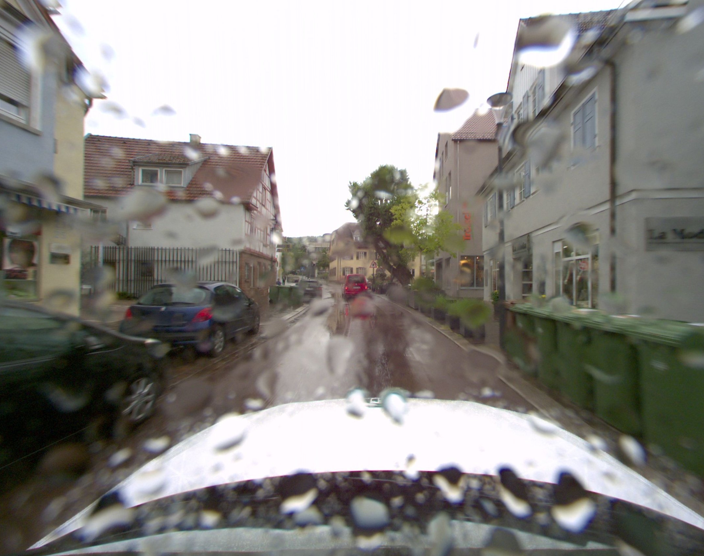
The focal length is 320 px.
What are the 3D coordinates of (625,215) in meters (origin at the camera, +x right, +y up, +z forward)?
(5.51, 1.23, 6.00)

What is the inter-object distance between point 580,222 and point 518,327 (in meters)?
4.74

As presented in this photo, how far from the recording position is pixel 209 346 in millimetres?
6185

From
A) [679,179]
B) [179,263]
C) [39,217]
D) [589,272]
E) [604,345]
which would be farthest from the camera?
[179,263]

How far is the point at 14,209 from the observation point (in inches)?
304

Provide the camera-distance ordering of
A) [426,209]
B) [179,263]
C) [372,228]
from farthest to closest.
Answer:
[372,228], [179,263], [426,209]

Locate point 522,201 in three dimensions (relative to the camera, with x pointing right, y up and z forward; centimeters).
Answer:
(640, 280, 1139)

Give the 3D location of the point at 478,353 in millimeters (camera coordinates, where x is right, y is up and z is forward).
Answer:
(2436, -1422, 5888)

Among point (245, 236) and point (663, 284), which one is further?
point (245, 236)

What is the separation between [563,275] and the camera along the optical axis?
28.4ft

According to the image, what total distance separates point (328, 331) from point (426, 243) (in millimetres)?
8181

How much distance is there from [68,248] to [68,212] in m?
1.02

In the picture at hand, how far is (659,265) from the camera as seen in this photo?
223 inches

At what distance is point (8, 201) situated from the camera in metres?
6.83

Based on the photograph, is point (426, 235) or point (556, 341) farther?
point (426, 235)

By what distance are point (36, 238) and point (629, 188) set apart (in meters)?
12.8

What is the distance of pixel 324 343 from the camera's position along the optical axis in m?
7.50

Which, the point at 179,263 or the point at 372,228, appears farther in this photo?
the point at 372,228

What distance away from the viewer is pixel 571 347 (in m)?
3.50

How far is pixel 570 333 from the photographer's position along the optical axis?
3492 mm

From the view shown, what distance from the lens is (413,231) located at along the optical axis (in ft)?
49.0

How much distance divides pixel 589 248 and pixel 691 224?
1.89 m

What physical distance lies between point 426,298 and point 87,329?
1199cm
